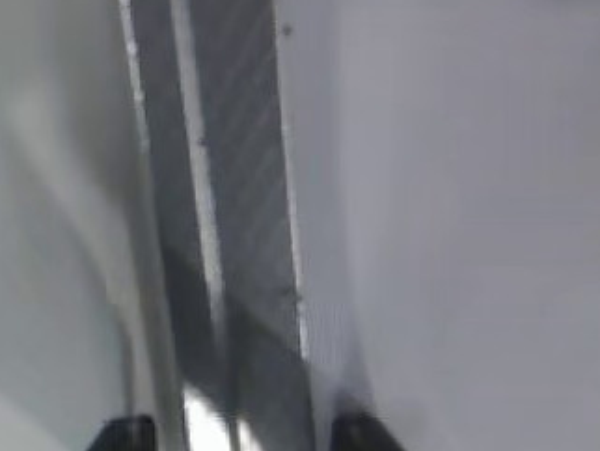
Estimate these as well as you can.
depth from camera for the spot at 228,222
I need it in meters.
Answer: 0.129 meters.
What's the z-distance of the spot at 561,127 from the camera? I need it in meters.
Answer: 0.135 meters.
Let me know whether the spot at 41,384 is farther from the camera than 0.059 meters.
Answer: Yes.
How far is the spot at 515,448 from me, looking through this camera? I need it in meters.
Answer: 0.155 meters.
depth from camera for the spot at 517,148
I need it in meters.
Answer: 0.135 meters.
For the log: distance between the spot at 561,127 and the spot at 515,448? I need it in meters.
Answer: 0.055 meters.
